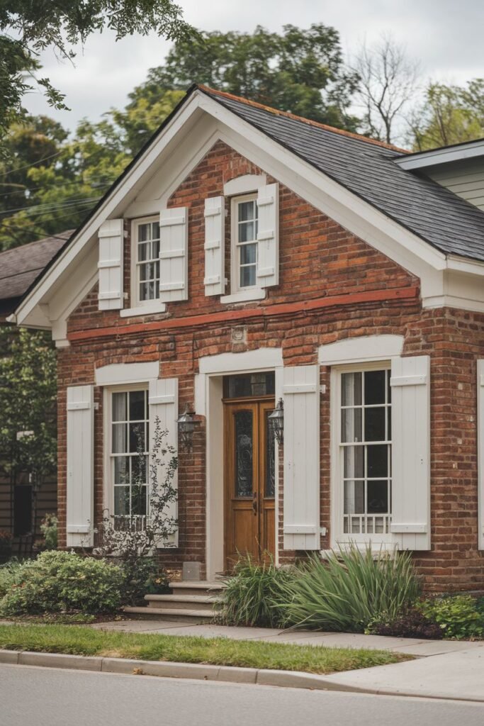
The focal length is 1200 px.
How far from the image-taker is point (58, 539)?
58.8 feet

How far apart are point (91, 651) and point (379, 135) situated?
93.0ft

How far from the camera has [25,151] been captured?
143 feet

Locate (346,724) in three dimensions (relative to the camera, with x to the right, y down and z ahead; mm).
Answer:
(704, 2439, 8102)

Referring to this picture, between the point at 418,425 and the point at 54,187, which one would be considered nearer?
the point at 418,425

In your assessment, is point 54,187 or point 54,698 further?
point 54,187

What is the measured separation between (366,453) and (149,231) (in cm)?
491

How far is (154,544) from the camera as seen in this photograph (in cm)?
1584

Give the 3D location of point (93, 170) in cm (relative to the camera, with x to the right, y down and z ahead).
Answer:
(-486, -632, 3938)

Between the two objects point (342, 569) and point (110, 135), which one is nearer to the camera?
point (342, 569)

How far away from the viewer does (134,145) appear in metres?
38.2

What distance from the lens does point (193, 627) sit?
13.6m

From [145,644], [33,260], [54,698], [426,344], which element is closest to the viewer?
[54,698]

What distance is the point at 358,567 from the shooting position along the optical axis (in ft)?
43.2

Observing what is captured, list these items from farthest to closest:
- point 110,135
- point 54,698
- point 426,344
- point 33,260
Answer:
point 110,135, point 33,260, point 426,344, point 54,698

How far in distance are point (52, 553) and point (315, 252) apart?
201 inches

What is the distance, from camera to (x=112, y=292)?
17.0 metres

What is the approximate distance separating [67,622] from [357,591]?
11.5 ft

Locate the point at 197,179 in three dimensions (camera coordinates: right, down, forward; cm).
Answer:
(-61, -250, 1636)

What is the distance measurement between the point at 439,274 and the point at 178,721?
6769 mm

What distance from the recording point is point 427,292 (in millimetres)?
13633

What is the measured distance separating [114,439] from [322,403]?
3877 mm

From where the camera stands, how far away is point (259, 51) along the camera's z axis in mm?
36781
